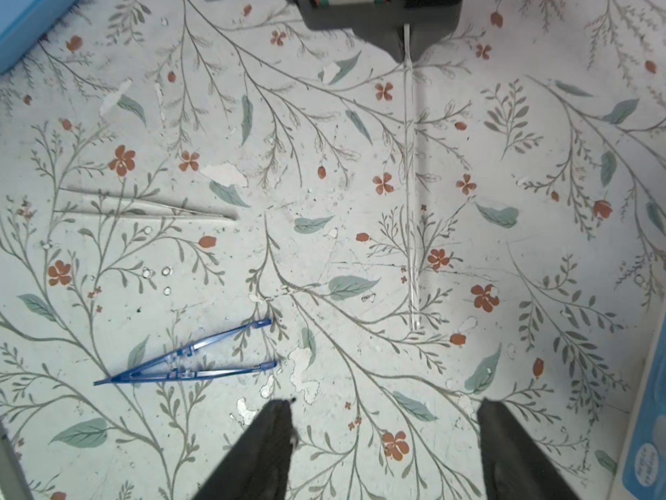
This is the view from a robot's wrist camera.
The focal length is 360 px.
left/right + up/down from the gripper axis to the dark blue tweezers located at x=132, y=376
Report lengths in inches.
6 inches to the left / 4 inches down
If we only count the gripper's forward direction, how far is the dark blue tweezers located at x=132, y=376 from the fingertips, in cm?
9 centimeters
